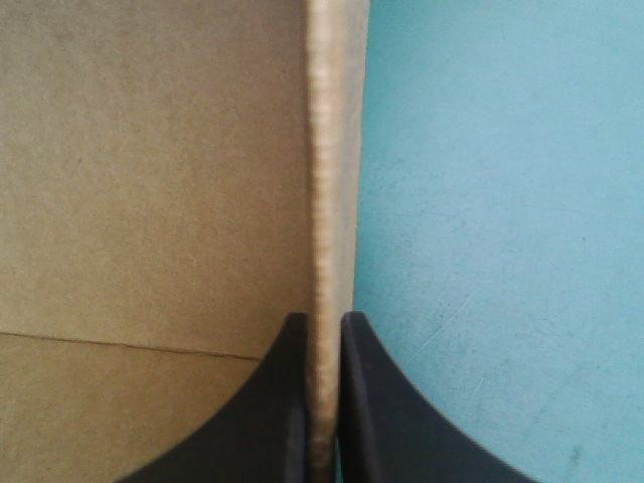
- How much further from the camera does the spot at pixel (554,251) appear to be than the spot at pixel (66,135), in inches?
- 7.1 inches
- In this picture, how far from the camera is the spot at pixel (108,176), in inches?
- 7.2 inches
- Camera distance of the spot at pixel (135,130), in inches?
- 7.0 inches
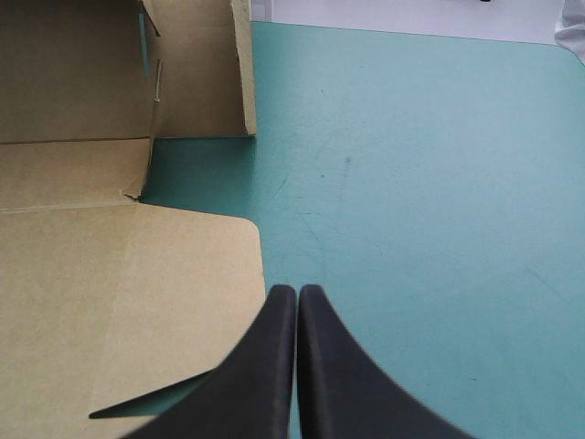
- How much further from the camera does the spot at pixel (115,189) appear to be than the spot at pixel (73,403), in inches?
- 5.4 inches
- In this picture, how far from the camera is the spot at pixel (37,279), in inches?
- 12.5 inches
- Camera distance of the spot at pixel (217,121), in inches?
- 18.4 inches
